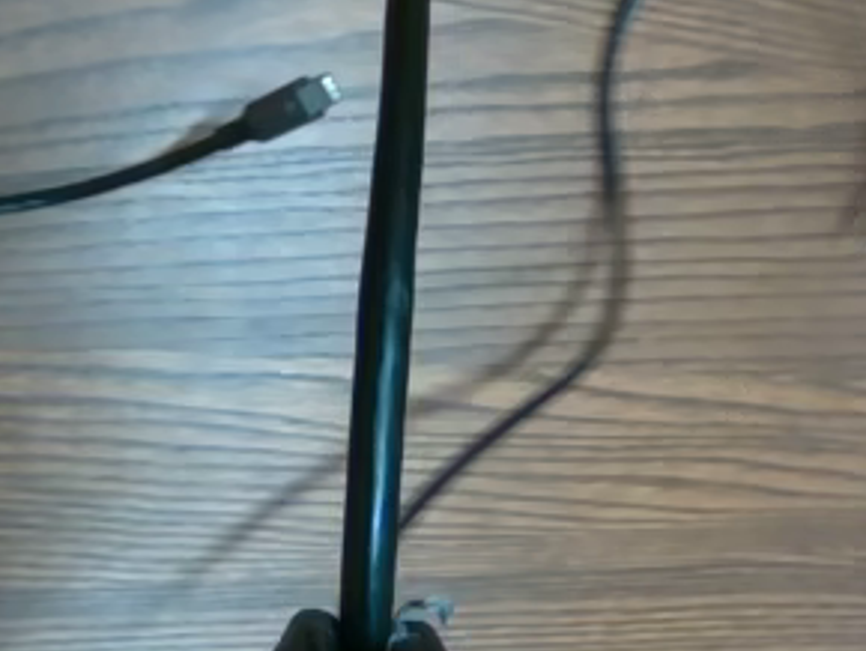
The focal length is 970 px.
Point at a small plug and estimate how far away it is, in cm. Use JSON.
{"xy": [279, 111], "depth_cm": 30.7}
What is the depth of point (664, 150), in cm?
35.5
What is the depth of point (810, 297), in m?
0.380
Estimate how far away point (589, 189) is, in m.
0.345
